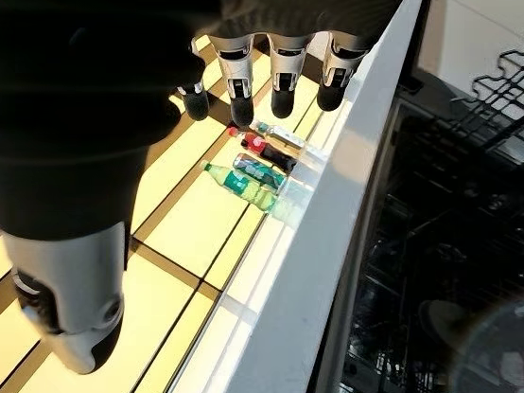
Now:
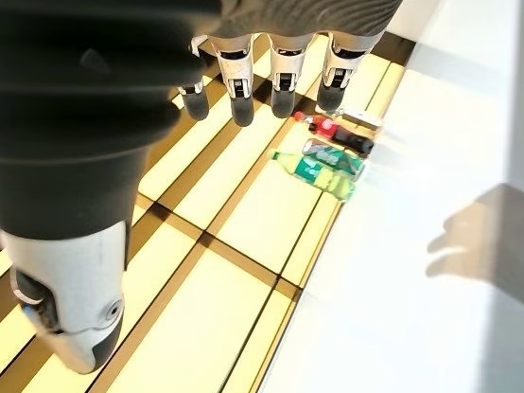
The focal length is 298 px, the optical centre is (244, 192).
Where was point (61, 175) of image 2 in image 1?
on the gripper
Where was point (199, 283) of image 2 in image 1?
hidden
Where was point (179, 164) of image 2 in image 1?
hidden
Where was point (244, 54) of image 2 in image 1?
on the gripper
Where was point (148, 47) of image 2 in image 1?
on the gripper
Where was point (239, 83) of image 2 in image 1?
on the gripper
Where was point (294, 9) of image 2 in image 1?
on the gripper
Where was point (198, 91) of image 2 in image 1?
on the gripper
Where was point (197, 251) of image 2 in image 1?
hidden
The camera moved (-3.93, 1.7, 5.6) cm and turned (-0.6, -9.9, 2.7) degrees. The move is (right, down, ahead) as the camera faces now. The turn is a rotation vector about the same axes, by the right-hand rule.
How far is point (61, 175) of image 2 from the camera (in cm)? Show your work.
In image 1: it moves with the camera, so can't triangulate
Depth ≈ 5.2 cm
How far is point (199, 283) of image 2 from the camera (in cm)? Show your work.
In image 1: hidden, so can't triangulate
Depth ≈ 58.1 cm
